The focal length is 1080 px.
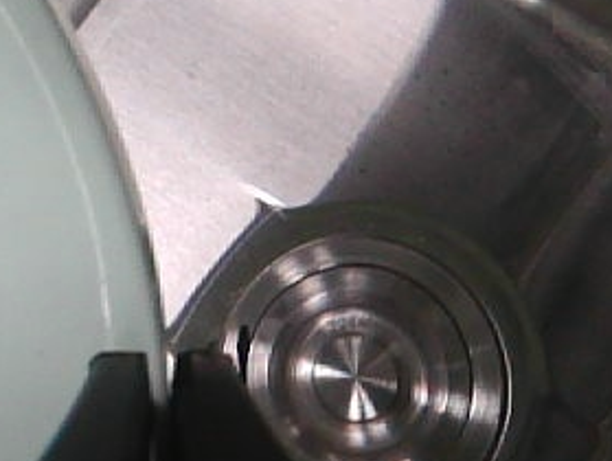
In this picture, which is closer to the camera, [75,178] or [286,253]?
[75,178]

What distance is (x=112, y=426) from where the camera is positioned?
0.315 ft

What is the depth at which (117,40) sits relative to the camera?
1.522 ft

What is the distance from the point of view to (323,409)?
0.421 meters

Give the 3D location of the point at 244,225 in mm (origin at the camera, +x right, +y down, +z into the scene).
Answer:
(-25, -2, 439)

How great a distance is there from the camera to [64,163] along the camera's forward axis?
0.419 feet

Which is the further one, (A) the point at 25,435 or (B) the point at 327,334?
(B) the point at 327,334

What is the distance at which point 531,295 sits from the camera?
42.0 centimetres

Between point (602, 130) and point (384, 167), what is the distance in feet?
0.266

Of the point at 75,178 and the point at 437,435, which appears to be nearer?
the point at 75,178

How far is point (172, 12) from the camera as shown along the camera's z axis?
1.509 feet

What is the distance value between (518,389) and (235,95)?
0.159 m

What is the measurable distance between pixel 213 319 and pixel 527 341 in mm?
119

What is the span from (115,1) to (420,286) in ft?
0.593

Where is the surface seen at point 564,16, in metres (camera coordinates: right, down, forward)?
(0.099, -0.083, 0.428)

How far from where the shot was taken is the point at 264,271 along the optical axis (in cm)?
43.5

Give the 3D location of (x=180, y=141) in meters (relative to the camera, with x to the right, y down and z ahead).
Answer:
(-0.052, -0.037, 0.449)

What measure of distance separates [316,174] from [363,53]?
53mm

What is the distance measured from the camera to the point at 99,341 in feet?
0.422

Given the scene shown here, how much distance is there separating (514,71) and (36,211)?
0.325m

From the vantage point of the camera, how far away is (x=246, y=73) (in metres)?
0.449
